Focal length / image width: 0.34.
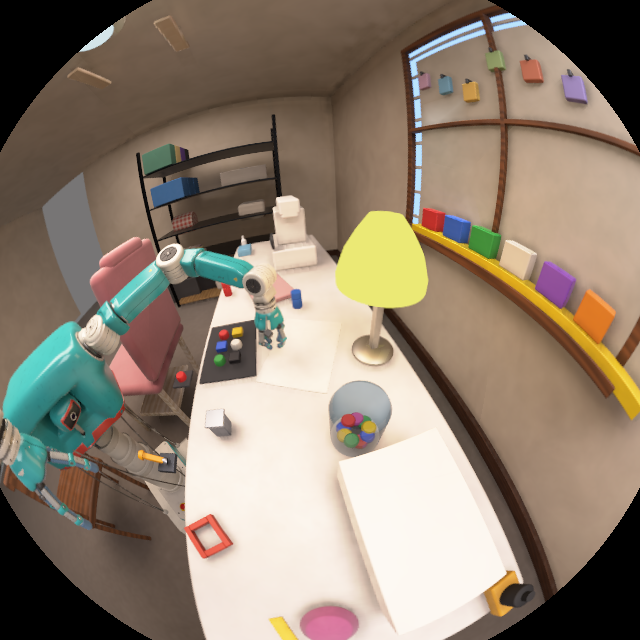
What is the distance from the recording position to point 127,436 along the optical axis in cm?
54.4

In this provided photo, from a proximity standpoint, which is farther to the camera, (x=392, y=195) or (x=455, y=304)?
(x=392, y=195)

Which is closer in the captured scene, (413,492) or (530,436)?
(413,492)

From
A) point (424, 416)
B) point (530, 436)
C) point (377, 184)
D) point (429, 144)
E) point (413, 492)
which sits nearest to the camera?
point (413, 492)

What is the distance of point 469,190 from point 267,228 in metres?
2.902

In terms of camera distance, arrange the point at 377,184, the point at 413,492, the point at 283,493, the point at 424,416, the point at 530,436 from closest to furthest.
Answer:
the point at 413,492 < the point at 283,493 < the point at 424,416 < the point at 530,436 < the point at 377,184

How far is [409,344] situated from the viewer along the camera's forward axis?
178.2cm

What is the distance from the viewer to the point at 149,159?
1.376m

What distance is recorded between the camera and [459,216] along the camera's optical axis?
0.891 meters

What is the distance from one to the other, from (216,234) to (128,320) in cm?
300.7

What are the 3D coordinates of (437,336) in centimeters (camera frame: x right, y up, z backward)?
(85.8, -12.0, -142.9)

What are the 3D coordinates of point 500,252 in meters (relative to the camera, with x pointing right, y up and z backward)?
(0.805, 0.301, -0.704)

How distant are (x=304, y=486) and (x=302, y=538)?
0.124m

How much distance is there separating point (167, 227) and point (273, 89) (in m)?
2.541

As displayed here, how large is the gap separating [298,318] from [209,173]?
2.984 meters

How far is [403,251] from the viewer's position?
1.355 ft

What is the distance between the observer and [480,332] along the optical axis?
100.5 cm

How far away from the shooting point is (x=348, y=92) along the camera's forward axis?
5.059 feet

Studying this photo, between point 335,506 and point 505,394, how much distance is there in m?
1.084

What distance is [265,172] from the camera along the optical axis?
2.061 metres

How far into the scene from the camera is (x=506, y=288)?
2.105ft

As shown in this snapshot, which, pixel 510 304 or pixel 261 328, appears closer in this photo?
pixel 261 328

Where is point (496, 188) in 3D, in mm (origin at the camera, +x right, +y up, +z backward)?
(771, 575, -603)
